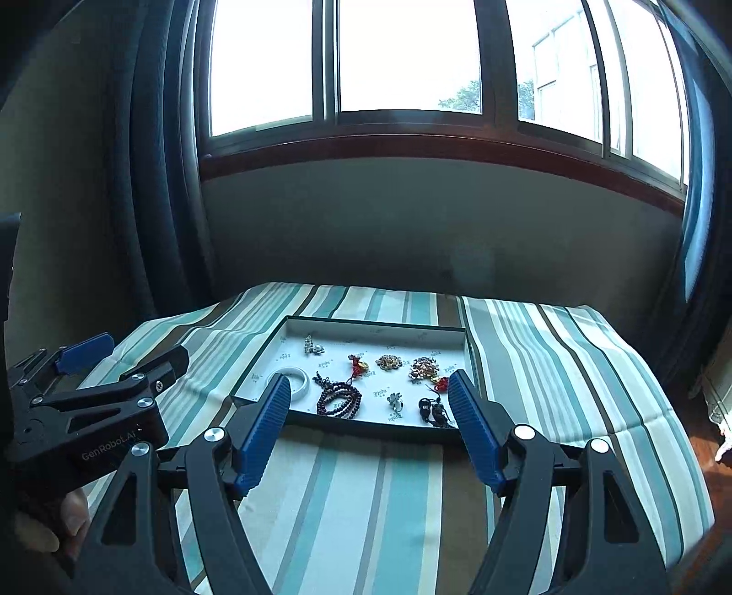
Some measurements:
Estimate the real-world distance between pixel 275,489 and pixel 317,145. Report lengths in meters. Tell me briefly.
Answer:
The direct distance between pixel 275,489 and pixel 317,145 works out to 0.842 meters.
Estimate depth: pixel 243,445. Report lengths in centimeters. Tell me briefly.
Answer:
Pixel 243,445 lies at roughly 7.3 centimeters from the camera.
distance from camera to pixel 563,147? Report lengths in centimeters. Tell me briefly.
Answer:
The distance between the lens and pixel 563,147 is 63.9 centimeters.
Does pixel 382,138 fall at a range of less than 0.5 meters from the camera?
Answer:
no
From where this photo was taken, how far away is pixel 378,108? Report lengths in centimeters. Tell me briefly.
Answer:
Pixel 378,108 sits 77.7 centimeters from the camera.
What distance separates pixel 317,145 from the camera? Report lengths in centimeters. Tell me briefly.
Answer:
The range from the camera to pixel 317,145 is 73.0 centimeters.
